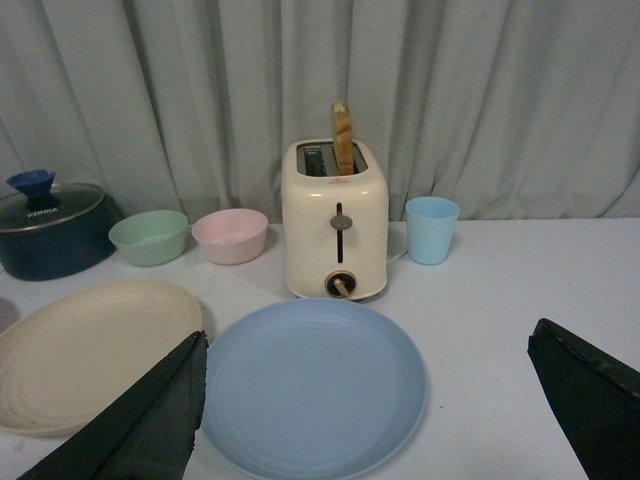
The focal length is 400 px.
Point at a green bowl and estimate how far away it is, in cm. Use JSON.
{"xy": [143, 230], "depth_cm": 67.7}
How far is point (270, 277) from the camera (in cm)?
58.5
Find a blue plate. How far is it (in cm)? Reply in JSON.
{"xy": [316, 380], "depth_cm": 41.2}
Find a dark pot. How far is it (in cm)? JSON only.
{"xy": [54, 230], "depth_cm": 56.4}
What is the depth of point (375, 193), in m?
0.46
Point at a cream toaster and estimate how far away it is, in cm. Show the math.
Pixel: (334, 212)
Edges: (283, 219), (387, 219)
Span in pixels = 387 - 283 = 104 px
Physical span ≈ 12.4 cm
Distance = focal length * physical span / span in pixels = 400 * 12.4 / 104 = 47.7 cm
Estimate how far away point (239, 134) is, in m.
0.61
